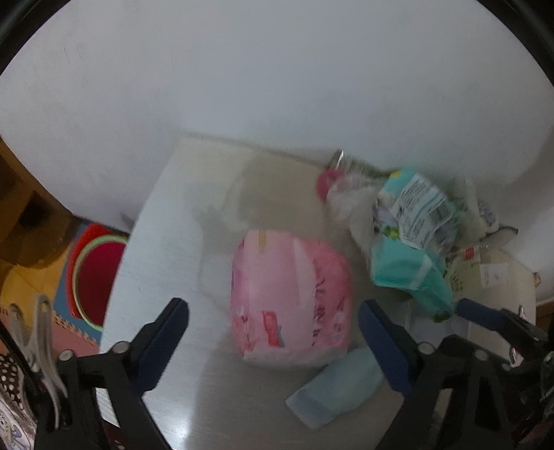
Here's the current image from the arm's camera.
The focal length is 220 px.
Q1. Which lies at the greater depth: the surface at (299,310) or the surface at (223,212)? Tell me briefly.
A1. The surface at (223,212).

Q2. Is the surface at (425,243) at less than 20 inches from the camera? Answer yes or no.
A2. yes

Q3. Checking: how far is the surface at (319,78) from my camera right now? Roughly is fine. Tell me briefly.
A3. The depth is 7 inches.

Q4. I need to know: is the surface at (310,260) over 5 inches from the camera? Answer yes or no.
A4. yes

